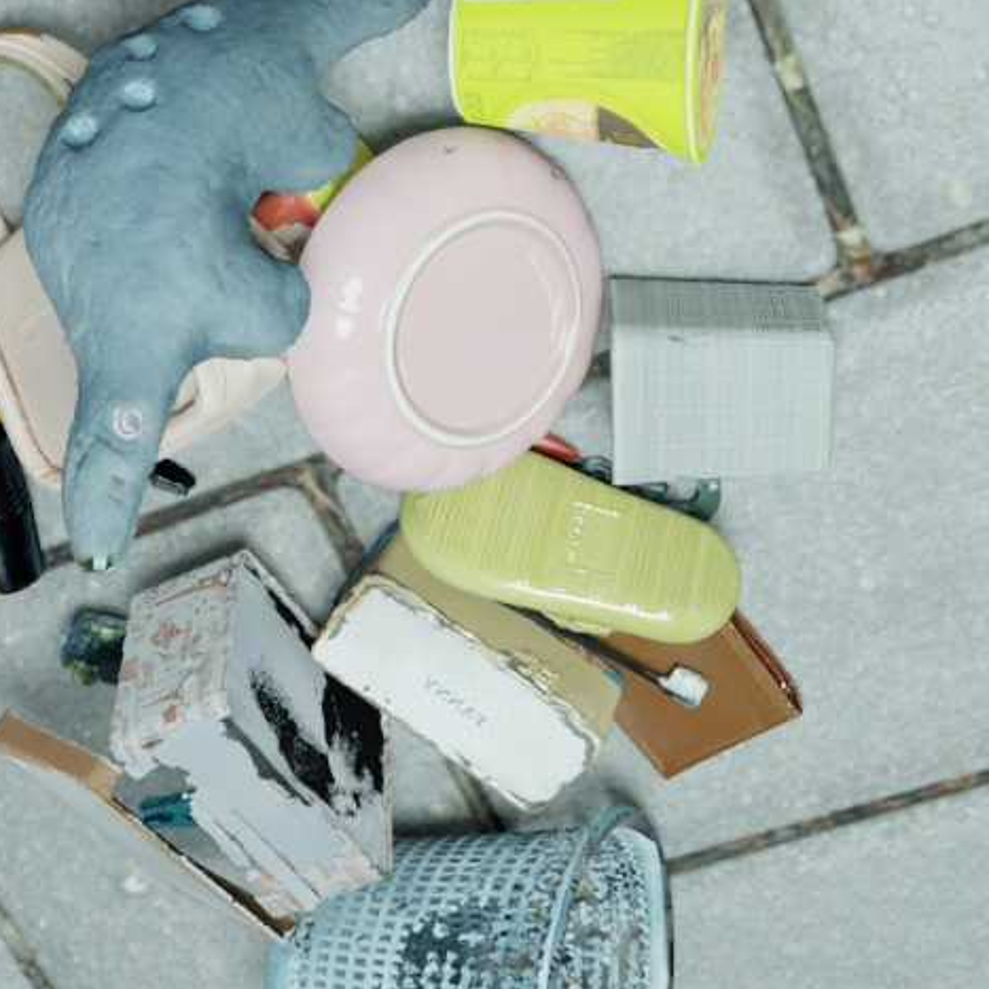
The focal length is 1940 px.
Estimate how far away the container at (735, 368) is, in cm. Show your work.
Endpoints: (611, 377), (833, 377)
Physical size ≈ 11.7 cm
Size in pixels = 833 − 611 = 222 px
Depth = focal length × physical size / size in pixels = 1940 × 11.7 / 222 = 102.2 cm
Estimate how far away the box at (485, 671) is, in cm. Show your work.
Endpoints: (344, 586), (590, 764)
Physical size ≈ 17.4 cm
Size in pixels = √((590 − 344)² + (764 − 586)²) = 304 px
Depth = focal length × physical size / size in pixels = 1940 × 17.4 / 304 = 111.0 cm
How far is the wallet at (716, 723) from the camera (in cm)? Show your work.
Endpoints: (615, 721), (770, 647)
Physical size ≈ 10.0 cm
Size in pixels = √((770 − 615)² + (721 − 647)²) = 172 px
Depth = focal length × physical size / size in pixels = 1940 × 10.0 / 172 = 112.8 cm
